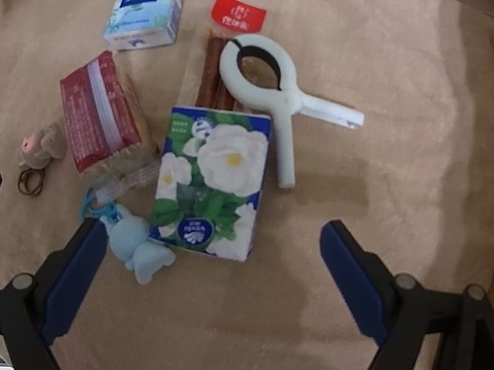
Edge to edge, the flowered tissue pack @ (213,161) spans fifty millimetres.
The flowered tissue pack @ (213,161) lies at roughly one hundred thirty-seven millimetres from the camera.
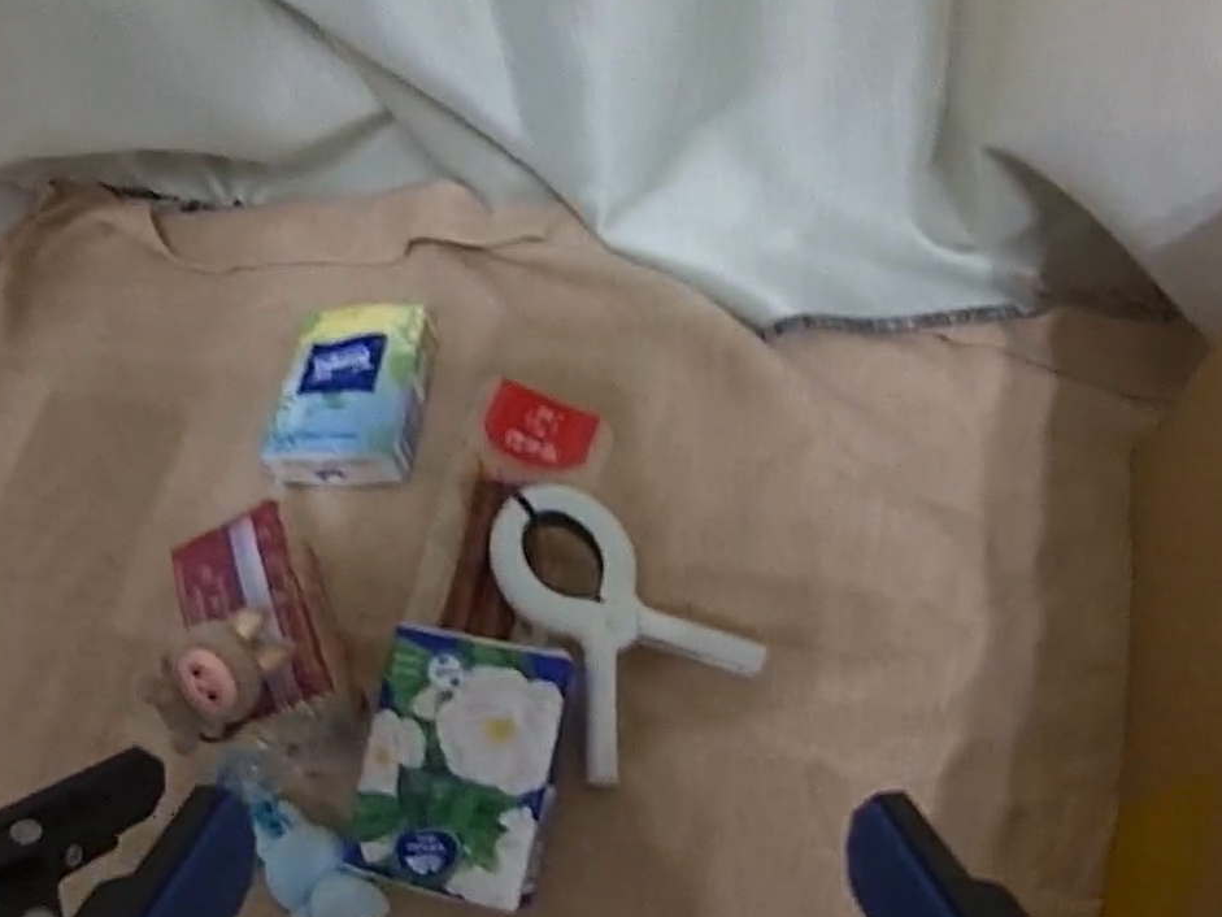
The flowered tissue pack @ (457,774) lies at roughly two hundred seven millimetres from the camera.
